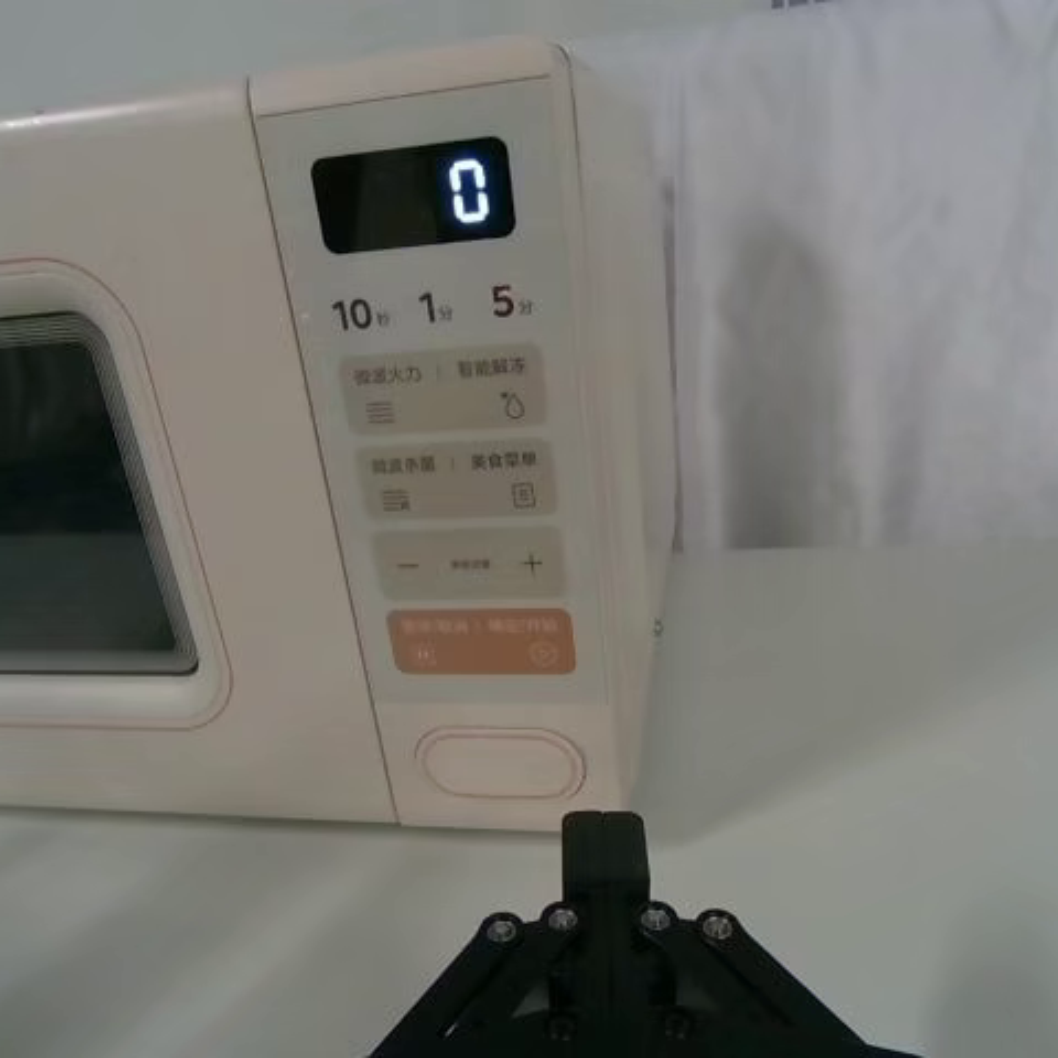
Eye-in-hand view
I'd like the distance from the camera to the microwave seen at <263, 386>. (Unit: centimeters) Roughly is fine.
Around 25 cm.
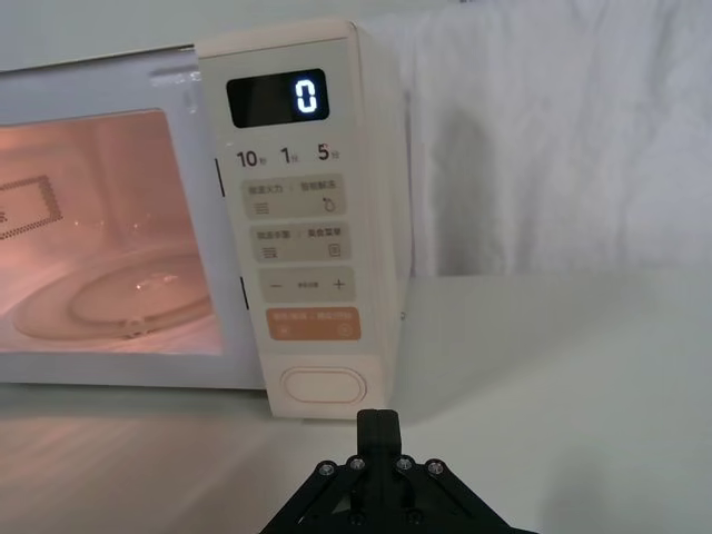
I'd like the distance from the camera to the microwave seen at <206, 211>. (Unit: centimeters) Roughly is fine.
Around 25 cm.
